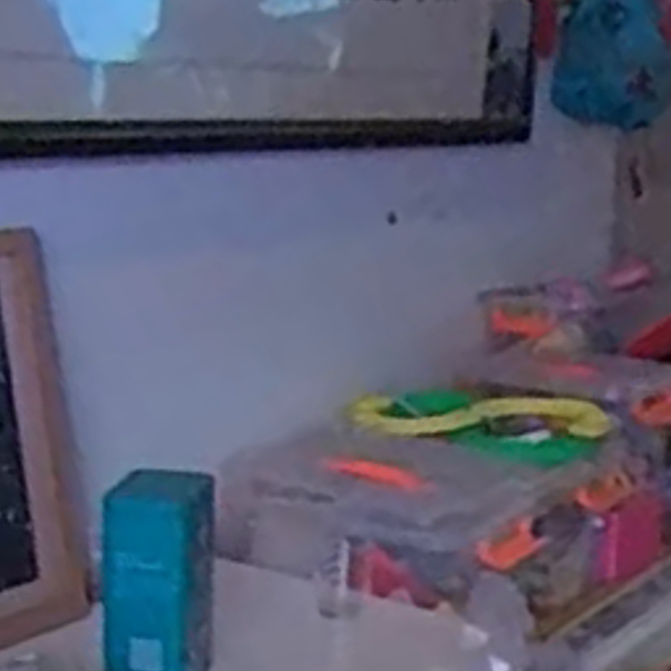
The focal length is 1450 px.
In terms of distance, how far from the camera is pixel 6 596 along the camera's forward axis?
1.309 metres

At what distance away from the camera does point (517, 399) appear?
1.844 meters

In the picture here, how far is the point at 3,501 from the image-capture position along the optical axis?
1315mm

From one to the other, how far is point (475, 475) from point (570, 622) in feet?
0.698

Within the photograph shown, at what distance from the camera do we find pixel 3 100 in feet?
4.322

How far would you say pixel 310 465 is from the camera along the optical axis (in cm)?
158.9

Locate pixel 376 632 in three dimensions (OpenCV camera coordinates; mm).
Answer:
(39, 287, 1404)

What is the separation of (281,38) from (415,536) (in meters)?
0.642

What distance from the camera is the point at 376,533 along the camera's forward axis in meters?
1.490

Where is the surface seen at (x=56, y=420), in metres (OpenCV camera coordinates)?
(-0.272, 0.083, 1.402)

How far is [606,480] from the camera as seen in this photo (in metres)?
1.697

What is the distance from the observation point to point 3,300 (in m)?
1.336

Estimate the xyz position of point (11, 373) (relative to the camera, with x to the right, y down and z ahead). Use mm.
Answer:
(-303, 35, 1341)

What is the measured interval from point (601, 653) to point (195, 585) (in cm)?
68.5

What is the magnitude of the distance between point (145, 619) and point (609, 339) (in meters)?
1.081

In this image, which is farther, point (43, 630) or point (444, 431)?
point (444, 431)

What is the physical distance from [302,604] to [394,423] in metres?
0.394

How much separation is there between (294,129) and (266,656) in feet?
2.041

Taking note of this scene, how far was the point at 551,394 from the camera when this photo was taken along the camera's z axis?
1862 mm
